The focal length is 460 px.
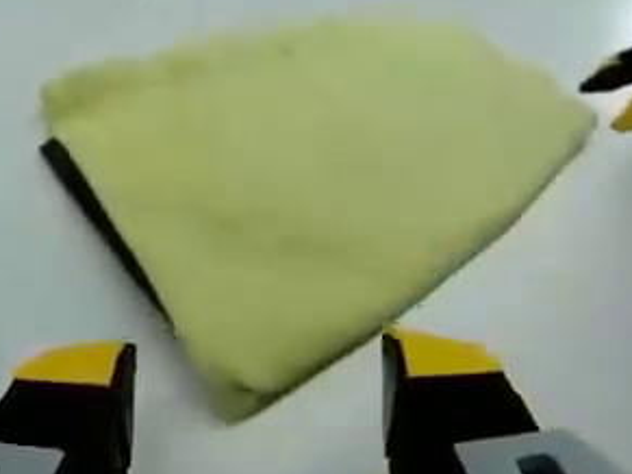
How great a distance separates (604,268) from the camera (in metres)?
0.23

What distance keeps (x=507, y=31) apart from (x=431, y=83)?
22.1 cm

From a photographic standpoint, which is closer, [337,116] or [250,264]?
[250,264]

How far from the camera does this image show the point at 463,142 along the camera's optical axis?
28.2 cm

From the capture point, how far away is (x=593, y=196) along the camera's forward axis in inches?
10.86

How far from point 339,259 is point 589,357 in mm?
135

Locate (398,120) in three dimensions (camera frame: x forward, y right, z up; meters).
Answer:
(0.280, 0.053, 0.071)

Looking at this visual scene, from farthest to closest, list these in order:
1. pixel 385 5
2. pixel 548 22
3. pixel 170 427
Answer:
pixel 548 22 → pixel 385 5 → pixel 170 427

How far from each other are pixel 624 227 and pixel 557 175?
0.06m

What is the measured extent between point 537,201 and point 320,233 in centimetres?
14.5

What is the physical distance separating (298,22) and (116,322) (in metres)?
0.30

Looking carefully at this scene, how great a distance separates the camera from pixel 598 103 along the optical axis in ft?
1.25

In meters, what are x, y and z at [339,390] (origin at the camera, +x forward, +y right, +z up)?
(0.167, 0.010, -0.058)

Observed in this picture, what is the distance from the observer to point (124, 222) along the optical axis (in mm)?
182

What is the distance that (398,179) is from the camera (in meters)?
0.25

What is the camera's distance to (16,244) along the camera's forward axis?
0.562 feet

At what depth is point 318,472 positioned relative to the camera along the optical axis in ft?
0.47

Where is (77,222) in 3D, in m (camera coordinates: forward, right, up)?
(0.188, -0.106, 0.003)

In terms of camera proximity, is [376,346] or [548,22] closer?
[376,346]

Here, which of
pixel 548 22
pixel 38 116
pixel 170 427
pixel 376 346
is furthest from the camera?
pixel 548 22

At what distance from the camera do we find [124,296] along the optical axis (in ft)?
0.56

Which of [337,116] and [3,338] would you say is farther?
[337,116]
